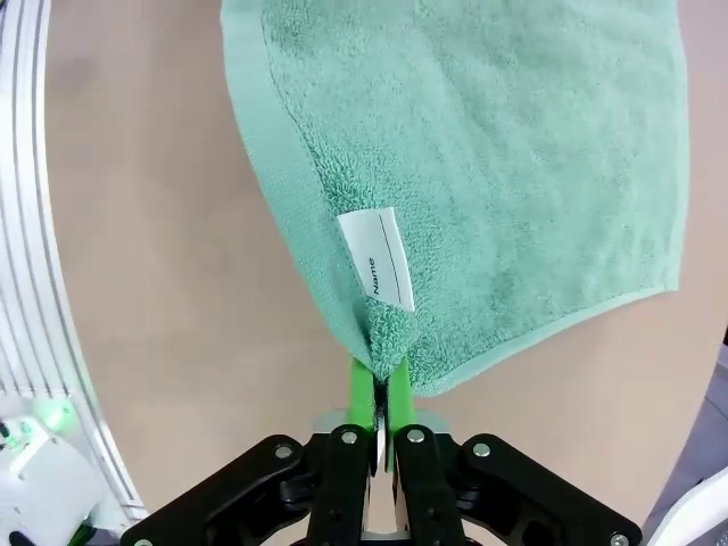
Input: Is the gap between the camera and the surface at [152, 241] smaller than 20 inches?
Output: Yes
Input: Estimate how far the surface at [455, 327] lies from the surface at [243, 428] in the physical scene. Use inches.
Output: 6.4
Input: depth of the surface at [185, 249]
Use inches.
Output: 9.1
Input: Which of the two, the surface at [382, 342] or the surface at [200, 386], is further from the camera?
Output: surface at [200, 386]
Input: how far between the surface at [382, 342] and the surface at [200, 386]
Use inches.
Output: 7.0
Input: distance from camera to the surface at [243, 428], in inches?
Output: 10.8
